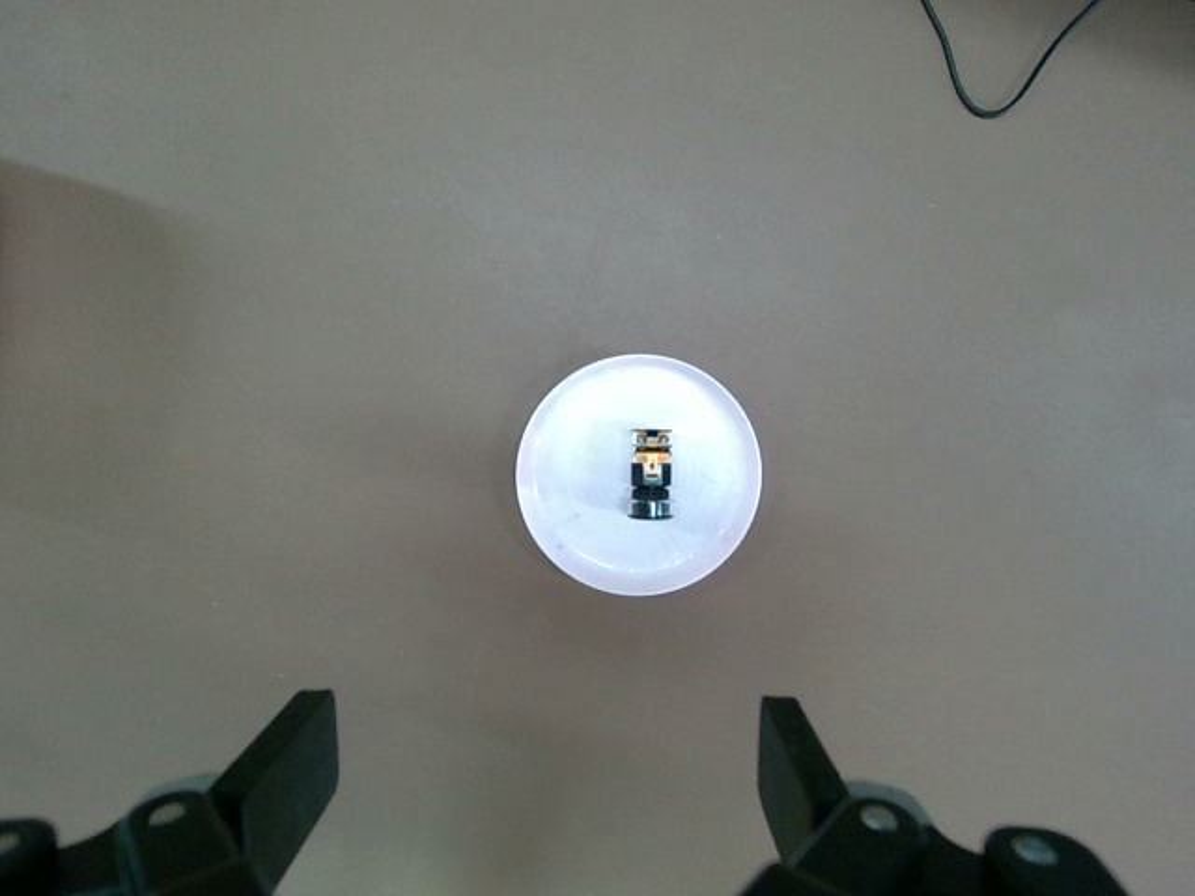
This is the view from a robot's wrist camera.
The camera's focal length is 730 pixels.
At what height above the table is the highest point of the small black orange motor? 1.5 in.
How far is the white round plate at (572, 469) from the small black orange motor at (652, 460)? 2.8 in.
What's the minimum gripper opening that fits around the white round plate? 7.3 in.
